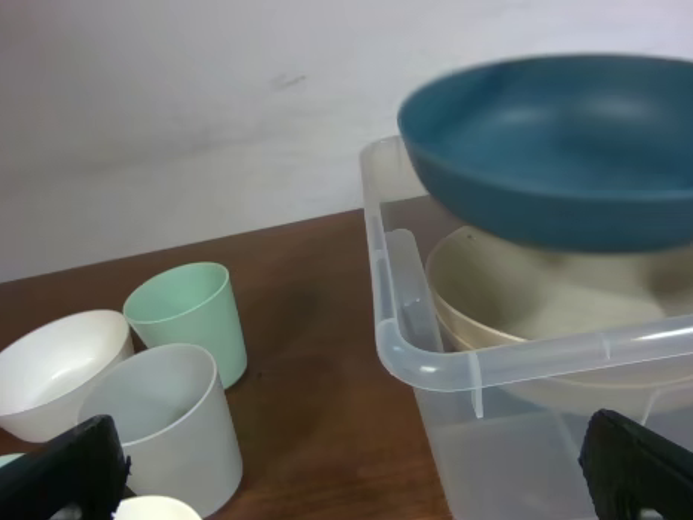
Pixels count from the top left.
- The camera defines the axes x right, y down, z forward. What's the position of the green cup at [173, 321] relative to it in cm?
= [-12.2, 3.5, 31.5]
